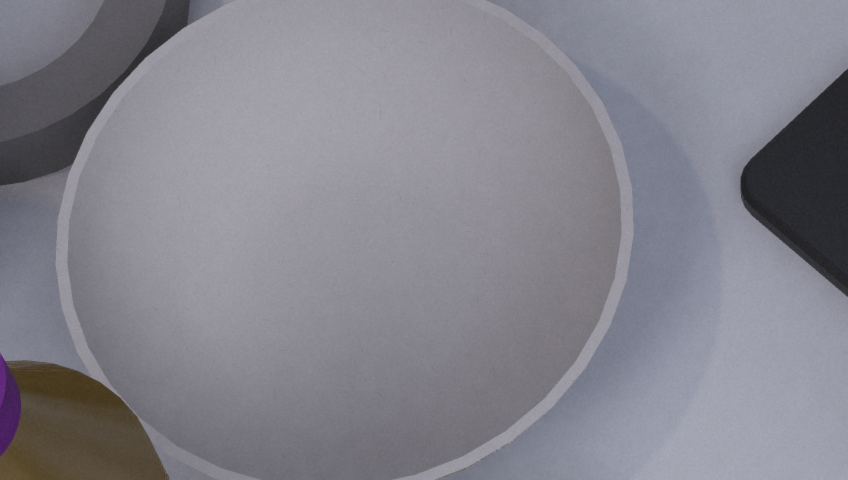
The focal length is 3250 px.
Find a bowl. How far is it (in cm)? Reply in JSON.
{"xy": [345, 237], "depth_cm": 85.9}
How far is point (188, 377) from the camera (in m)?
0.837
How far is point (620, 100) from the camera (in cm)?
87.2
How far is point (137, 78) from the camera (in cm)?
84.4
